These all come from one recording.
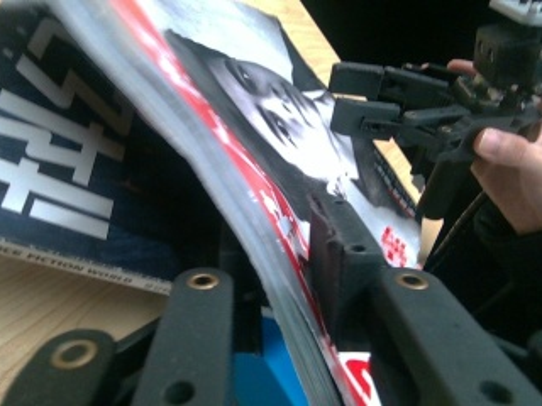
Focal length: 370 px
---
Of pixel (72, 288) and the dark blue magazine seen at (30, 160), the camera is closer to the dark blue magazine seen at (30, 160).
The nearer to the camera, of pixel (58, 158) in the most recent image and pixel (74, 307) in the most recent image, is pixel (58, 158) in the most recent image.
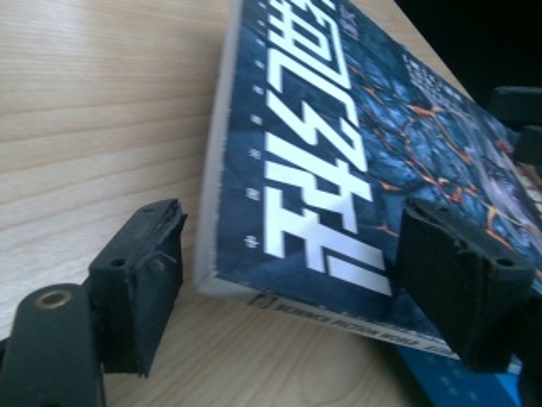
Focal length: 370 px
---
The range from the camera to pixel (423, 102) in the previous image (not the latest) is 286 millimeters.
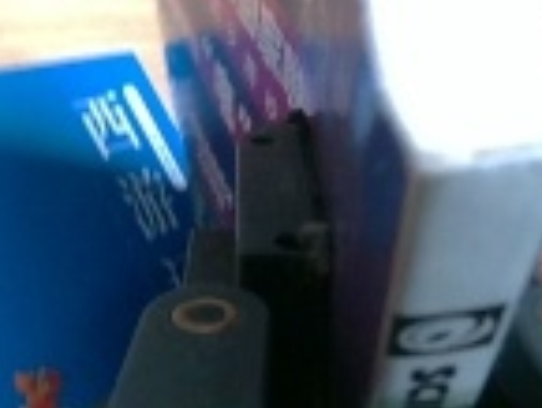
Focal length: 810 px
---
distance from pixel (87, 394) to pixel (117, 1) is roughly 247 millimeters
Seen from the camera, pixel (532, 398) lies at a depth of 68 millimeters.
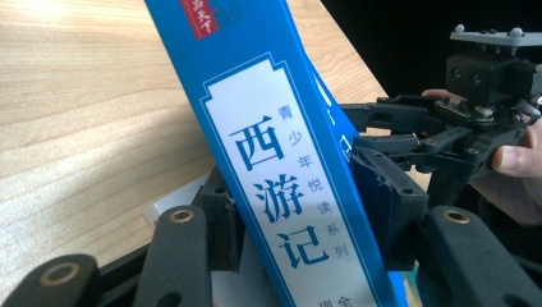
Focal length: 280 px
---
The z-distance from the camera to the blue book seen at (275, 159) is 72 millimeters.
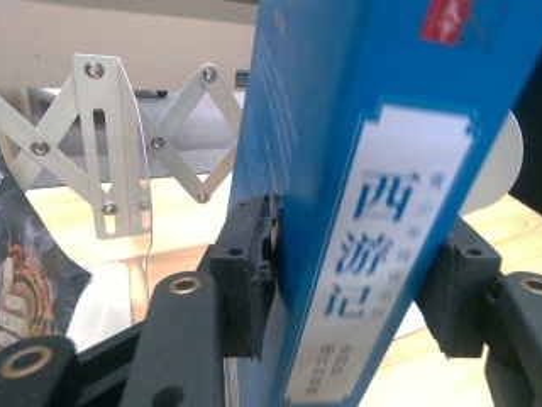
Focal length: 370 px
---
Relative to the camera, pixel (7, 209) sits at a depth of 207 millimeters.
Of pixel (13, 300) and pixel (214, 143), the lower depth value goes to pixel (13, 300).
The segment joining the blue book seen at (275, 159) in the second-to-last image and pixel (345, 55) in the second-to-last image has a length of 399 millimeters.
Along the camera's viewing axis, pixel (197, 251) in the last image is 317 millimeters out.
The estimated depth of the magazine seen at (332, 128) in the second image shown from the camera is 127 millimeters.
